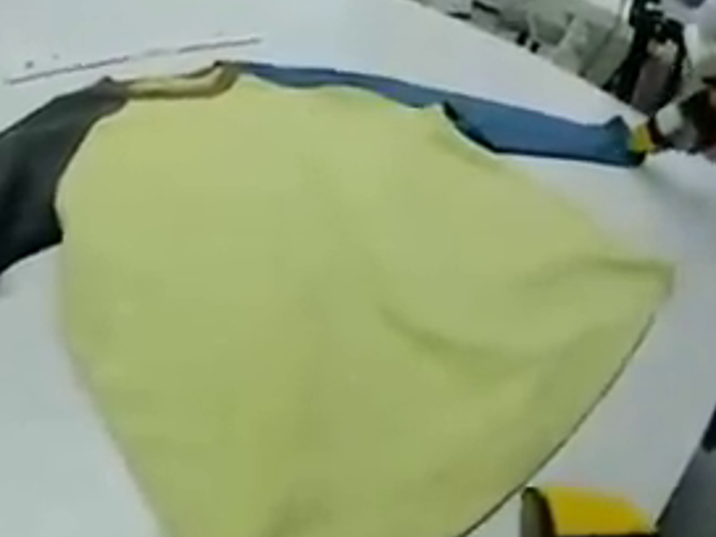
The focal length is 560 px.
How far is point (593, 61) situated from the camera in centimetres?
226.4

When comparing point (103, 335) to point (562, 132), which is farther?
point (562, 132)

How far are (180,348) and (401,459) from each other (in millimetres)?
110

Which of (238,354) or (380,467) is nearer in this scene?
(380,467)

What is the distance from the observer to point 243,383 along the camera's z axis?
23.5cm

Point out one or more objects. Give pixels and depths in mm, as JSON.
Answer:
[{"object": "thin pale strip", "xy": [127, 56], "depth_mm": 511}, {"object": "garment", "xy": [348, 301], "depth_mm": 290}]

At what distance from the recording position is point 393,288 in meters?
0.307

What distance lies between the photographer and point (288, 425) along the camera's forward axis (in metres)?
0.224

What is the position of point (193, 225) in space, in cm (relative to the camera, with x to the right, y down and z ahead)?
(-9.4, -2.5, 31.0)

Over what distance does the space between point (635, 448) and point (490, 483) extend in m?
0.097

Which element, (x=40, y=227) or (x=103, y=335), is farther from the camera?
(x=40, y=227)

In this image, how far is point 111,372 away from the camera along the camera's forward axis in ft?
0.726

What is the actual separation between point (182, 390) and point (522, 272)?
223 millimetres

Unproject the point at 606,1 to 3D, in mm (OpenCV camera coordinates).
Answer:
(1290, -1218, 2265)

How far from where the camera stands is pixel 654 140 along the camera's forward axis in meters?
0.504

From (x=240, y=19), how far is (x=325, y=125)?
33.0cm

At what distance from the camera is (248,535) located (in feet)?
0.597

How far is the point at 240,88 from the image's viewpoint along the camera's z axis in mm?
471
